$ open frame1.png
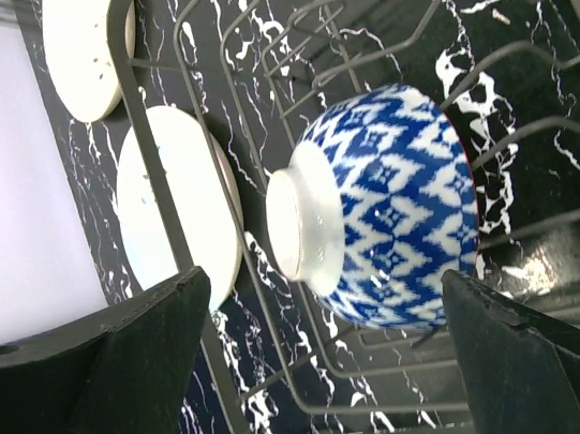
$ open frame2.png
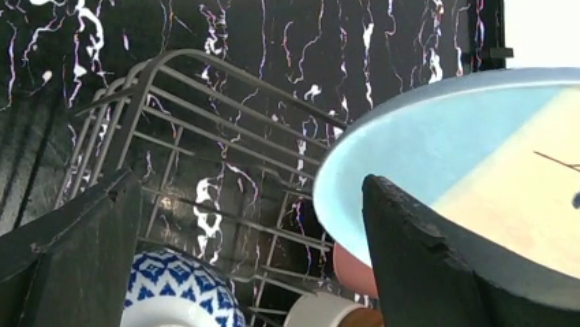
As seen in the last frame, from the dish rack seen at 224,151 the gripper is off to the right.
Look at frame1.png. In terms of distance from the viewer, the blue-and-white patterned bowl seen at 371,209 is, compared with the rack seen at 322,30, closer.
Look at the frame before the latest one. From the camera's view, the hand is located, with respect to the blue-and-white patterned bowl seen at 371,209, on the left.
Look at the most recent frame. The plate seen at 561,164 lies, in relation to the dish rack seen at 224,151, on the right side of it in the image.
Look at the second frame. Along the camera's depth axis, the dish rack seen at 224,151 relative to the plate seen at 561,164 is farther.
